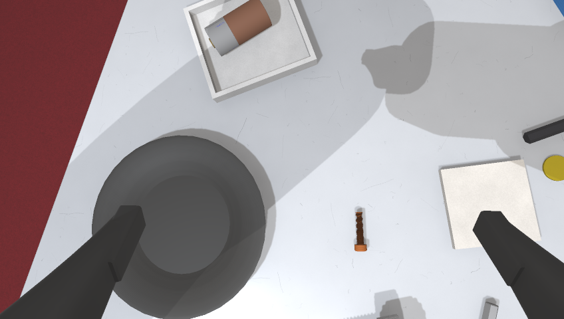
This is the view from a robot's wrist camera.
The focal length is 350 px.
Question: I'm checking: the plate at pixel [185, 225] further than 0.14 meters from the camera?
[A] No [B] Yes
Answer: B

Question: Q: distance between the battery at pixel [238, 26] and the bolt at pixel [360, 234]?
[A] 0.121 meters [B] 0.078 meters [C] 0.188 meters [D] 0.050 meters
Answer: C

Question: distance camera the tile at pixel [487, 195]
[A] 0.263 meters [B] 0.422 meters [C] 1.093 meters [D] 0.680 meters
Answer: A

Question: Estimate, in the real 3D scene, the distance from the tray at pixel [255, 54] to the coin at pixel [554, 167].
[A] 0.248 meters [B] 0.119 meters
Answer: A

Question: Next, the distance between the tile at pixel [487, 195] and pixel [513, 213].
[A] 0.046 meters [B] 0.022 meters [C] 0.010 meters
Answer: B

